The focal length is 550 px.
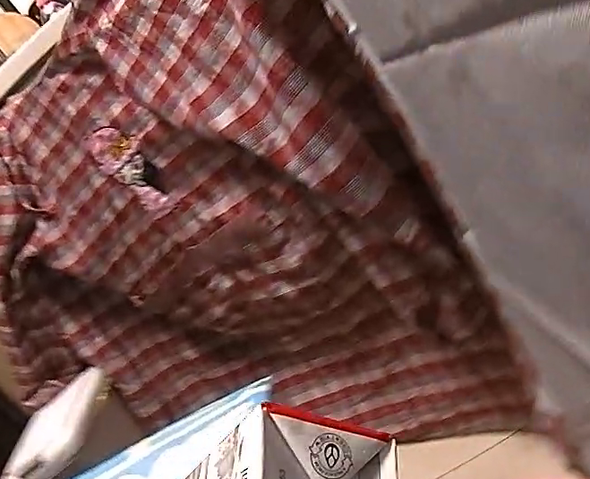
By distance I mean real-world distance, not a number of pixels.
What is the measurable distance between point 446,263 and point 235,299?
0.343m

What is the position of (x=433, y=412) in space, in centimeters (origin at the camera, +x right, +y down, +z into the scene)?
(19.6, 23.7, 72.7)

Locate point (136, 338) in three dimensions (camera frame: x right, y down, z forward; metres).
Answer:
(-0.268, 0.160, 0.891)

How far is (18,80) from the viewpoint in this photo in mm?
764

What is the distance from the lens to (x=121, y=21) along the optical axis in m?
0.539

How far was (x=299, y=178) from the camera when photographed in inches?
19.29

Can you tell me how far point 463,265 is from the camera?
501 millimetres

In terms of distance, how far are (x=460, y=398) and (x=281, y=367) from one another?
0.953 feet

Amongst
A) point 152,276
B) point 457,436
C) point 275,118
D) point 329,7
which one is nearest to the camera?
point 329,7

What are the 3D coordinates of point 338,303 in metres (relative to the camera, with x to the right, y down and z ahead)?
(0.056, 0.080, 0.694)

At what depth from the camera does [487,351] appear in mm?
625

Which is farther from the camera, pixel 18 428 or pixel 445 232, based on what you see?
pixel 18 428

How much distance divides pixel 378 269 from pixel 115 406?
561 mm

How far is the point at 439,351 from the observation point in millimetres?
676

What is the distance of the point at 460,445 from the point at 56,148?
72.8 cm

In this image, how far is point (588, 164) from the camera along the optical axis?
0.167 meters

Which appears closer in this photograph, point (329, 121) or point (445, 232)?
point (329, 121)

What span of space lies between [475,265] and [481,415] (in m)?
0.298

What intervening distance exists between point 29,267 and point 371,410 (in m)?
0.585

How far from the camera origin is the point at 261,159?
21.82 inches

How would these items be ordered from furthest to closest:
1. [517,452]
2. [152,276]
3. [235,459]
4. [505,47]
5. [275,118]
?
[152,276] > [517,452] > [275,118] > [505,47] > [235,459]

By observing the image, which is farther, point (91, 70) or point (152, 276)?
point (152, 276)

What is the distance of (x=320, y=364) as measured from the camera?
2.637 ft
